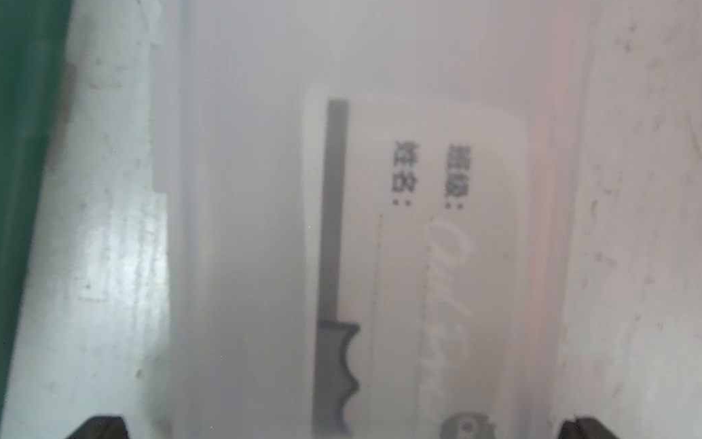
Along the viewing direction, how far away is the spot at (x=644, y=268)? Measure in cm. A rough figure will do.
10

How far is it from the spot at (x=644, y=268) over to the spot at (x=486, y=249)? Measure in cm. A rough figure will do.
4

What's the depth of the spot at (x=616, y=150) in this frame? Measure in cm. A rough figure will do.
10

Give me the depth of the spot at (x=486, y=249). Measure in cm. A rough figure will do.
10

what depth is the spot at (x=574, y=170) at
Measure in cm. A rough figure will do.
10

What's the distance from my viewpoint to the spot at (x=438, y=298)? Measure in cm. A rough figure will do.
10

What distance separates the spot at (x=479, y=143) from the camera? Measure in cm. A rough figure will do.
9

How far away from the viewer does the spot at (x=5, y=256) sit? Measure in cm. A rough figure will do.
10

